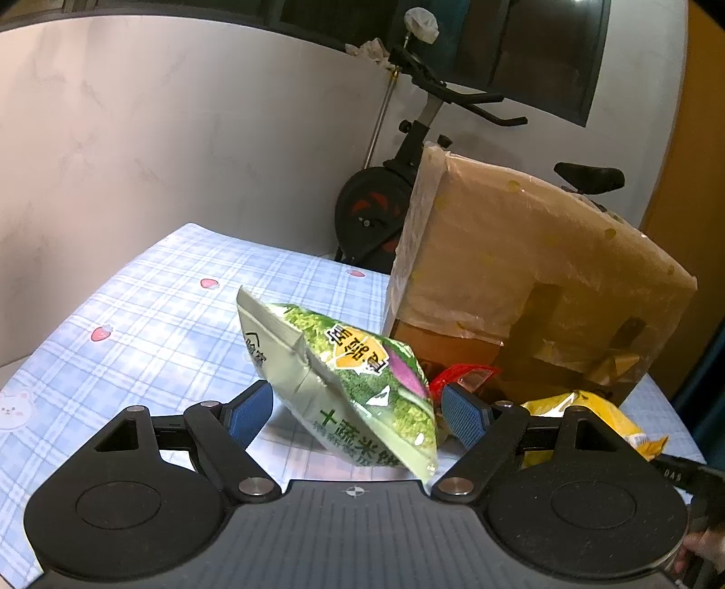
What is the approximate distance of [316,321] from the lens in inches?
7.49

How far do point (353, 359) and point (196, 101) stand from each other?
1011 mm

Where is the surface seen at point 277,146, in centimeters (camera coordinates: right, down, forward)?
(-29.6, -57.6, 112.2)

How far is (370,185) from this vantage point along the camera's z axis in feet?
4.24

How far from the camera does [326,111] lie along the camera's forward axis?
1.20 metres

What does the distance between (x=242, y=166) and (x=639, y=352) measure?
1.18 metres

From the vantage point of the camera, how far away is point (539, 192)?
0.652 ft

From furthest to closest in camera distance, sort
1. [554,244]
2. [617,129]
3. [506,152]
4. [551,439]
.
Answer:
[506,152], [617,129], [554,244], [551,439]

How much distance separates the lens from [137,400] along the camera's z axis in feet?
0.78

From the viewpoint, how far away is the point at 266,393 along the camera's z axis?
124 millimetres

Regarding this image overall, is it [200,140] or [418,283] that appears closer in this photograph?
[418,283]

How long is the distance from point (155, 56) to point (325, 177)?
89.2 cm

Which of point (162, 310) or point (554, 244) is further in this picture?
point (162, 310)

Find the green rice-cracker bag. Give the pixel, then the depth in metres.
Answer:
[345,381], 0.165 metres

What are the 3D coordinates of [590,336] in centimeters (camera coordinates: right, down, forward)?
(20.4, 3.0, 24.4)

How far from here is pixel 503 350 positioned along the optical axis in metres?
0.26

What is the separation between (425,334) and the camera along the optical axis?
10.54 inches

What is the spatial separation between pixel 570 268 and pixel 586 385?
0.443 ft
